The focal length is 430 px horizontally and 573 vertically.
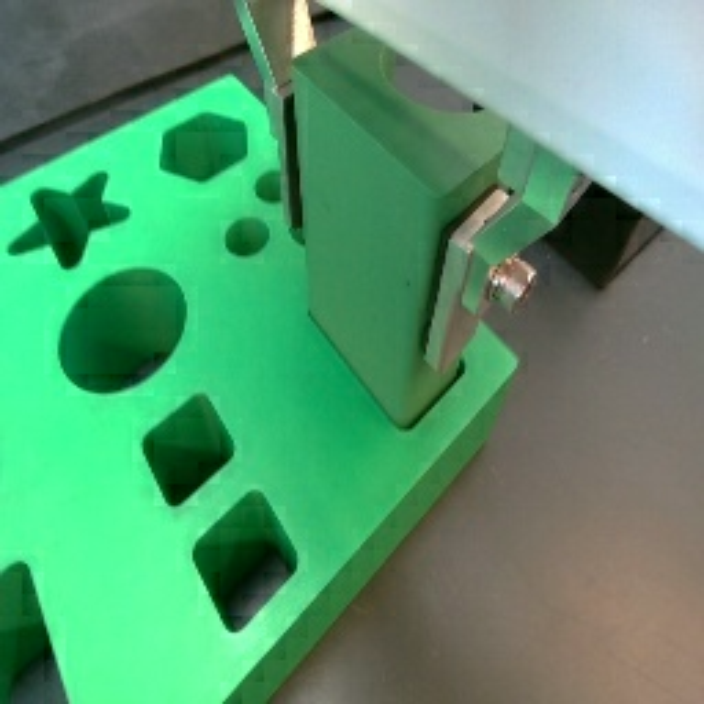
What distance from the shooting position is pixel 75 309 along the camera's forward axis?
0.190m

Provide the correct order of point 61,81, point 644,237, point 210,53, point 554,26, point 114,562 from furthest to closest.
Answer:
1. point 210,53
2. point 61,81
3. point 644,237
4. point 114,562
5. point 554,26

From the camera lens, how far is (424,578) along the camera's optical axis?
0.605ft

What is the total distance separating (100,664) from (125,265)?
5.05 inches

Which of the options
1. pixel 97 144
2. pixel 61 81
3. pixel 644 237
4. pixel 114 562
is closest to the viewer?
pixel 114 562

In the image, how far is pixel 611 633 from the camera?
17.5cm

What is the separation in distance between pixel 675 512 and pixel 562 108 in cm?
19.9

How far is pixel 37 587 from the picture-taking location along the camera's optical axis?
0.135 meters

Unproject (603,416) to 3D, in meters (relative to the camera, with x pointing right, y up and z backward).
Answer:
(0.135, -0.024, -0.222)

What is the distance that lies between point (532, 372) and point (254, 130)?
0.188 m

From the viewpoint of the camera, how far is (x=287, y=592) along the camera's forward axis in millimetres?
135

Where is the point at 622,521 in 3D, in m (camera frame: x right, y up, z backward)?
(0.129, -0.058, -0.197)

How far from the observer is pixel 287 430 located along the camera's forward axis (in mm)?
161

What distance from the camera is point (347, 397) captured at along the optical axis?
0.551 feet

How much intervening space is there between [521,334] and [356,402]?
0.128m

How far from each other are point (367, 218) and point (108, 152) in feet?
0.616

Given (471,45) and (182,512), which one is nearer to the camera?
(471,45)

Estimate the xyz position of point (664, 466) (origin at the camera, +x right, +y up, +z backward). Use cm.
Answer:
(15.7, -4.1, -20.9)

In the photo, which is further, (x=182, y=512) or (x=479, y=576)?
(x=479, y=576)

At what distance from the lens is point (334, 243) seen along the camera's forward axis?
14.7cm

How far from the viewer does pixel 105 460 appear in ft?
0.509

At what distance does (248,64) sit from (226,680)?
1.242 feet

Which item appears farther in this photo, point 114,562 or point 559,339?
point 559,339
